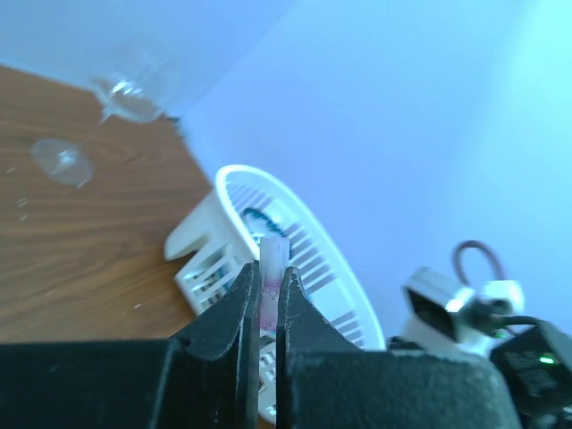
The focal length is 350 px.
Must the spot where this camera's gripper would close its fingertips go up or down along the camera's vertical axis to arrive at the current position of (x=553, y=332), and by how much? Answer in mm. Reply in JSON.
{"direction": "down", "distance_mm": 63}

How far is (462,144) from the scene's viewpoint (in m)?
0.689

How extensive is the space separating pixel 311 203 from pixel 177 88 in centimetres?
41.2

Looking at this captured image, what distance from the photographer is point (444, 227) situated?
711 mm

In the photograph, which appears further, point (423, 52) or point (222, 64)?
point (222, 64)

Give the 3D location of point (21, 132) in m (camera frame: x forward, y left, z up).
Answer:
(0.467, 0.367, 0.115)

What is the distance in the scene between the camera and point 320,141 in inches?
31.19

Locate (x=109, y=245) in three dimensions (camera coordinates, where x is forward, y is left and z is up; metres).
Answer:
(0.474, 0.250, -0.038)

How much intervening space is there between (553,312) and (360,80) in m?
0.597

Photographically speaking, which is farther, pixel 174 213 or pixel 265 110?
pixel 265 110

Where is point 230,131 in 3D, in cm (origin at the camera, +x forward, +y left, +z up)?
(87.3, 15.4, 21.5)

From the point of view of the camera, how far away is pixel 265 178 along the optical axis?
2.151 ft

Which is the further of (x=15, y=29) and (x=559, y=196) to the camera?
(x=559, y=196)

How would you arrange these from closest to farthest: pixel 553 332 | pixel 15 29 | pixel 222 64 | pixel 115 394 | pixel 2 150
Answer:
pixel 115 394
pixel 553 332
pixel 2 150
pixel 15 29
pixel 222 64

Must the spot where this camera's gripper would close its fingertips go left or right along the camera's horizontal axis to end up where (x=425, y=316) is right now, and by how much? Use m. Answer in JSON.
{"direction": "right", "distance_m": 0.106}

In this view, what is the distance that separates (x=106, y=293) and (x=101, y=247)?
2.74 inches

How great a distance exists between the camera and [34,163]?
45.5 centimetres

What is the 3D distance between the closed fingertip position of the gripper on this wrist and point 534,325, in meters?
0.238

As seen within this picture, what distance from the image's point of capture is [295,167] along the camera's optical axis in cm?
81.8

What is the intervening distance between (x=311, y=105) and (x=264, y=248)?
70.7 centimetres

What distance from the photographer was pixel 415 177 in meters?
0.725

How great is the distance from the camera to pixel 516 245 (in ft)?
2.189

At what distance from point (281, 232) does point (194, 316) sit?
57.6cm

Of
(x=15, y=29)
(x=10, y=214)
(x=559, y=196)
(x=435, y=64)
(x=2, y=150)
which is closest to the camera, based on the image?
(x=10, y=214)

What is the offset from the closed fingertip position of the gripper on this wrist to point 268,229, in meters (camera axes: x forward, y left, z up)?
(0.513, 0.036, 0.002)

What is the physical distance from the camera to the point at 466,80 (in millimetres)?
679

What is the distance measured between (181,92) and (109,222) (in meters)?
0.452
